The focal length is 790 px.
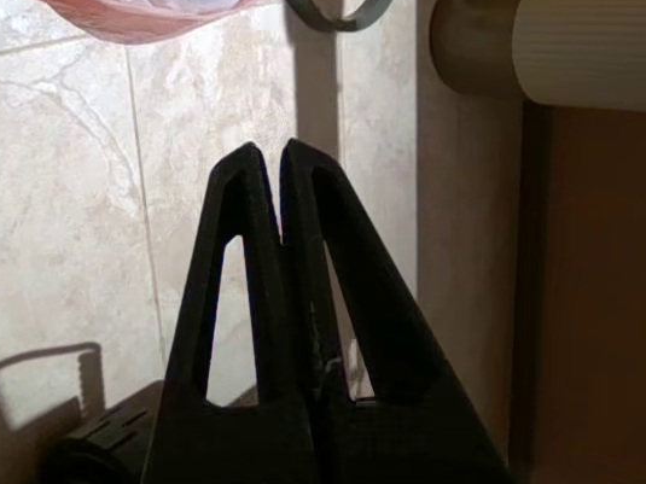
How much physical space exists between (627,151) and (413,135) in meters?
0.406

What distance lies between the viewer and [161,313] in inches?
25.05

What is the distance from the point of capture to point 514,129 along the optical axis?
4.083ft

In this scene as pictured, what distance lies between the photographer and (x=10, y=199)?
48.4cm

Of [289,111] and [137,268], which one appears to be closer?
[137,268]

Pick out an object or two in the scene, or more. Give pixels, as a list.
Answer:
- pink-red hem [112, 18]

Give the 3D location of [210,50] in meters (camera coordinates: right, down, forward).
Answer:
(-0.095, -0.161, 0.641)

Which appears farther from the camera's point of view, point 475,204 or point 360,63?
point 475,204

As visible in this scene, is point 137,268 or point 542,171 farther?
point 542,171

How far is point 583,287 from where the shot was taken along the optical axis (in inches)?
50.88

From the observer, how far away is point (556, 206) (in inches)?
50.29

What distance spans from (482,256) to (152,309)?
691 mm

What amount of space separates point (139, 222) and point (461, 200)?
24.31 inches

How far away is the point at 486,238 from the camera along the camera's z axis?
1216mm

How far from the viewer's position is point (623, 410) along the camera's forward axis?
1.324 meters

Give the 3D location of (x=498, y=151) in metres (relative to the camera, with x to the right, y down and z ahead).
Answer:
(0.249, -0.135, 1.200)

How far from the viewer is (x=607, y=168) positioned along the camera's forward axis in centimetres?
122.1

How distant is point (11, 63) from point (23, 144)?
0.052 m
